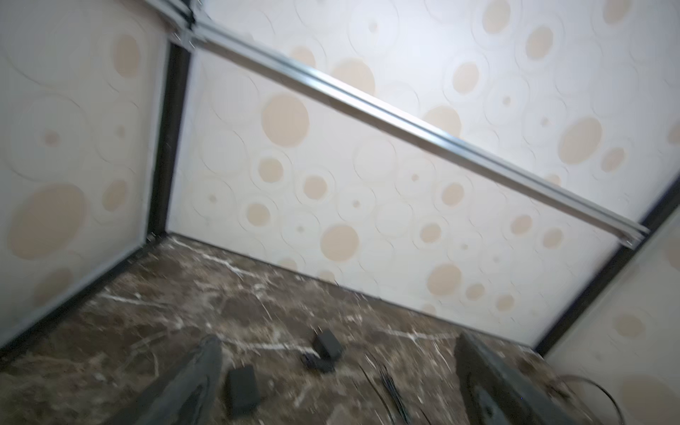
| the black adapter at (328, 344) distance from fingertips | 37.6 cm |
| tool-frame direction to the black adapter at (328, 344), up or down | down |
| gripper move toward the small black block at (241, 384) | 12.5 cm left; 24.8 cm down; 12.8 cm forward |
